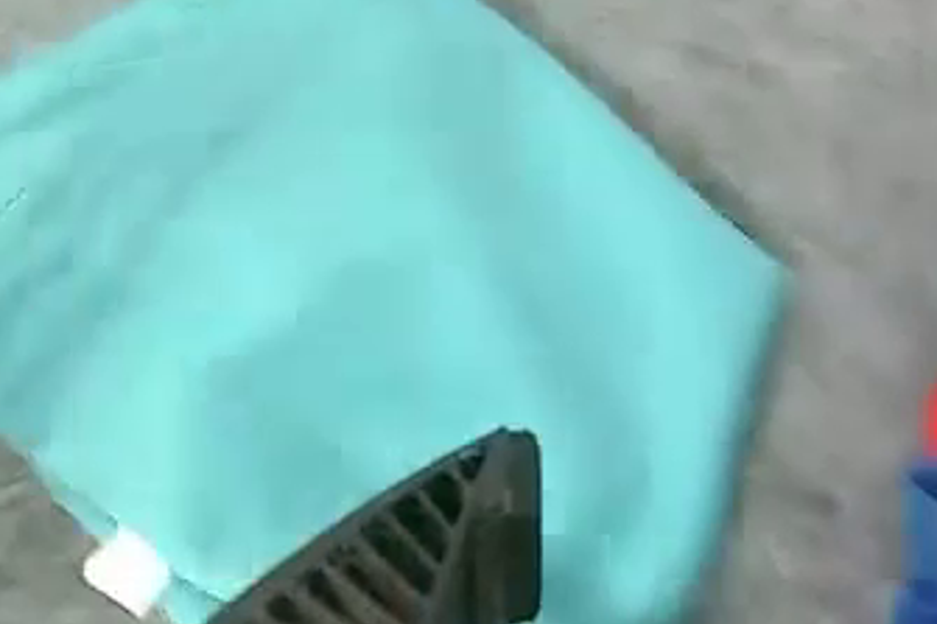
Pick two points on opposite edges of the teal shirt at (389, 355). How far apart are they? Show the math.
Physical size: about 15.1 cm
Endpoints: (175, 621), (598, 96)
Size in pixels = sqrt((598 - 175)^2 + (621 - 96)^2) = 674 px
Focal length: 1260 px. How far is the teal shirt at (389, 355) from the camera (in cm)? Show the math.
Distance = focal length * physical size / size in pixels = 1260 * 15.1 / 674 = 28.2 cm
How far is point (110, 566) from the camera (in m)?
0.281
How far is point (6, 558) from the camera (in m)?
0.288
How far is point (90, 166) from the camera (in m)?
0.283
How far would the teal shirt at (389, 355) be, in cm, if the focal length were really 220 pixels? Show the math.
Distance = focal length * physical size / size in pixels = 220 * 15.1 / 674 = 4.9 cm
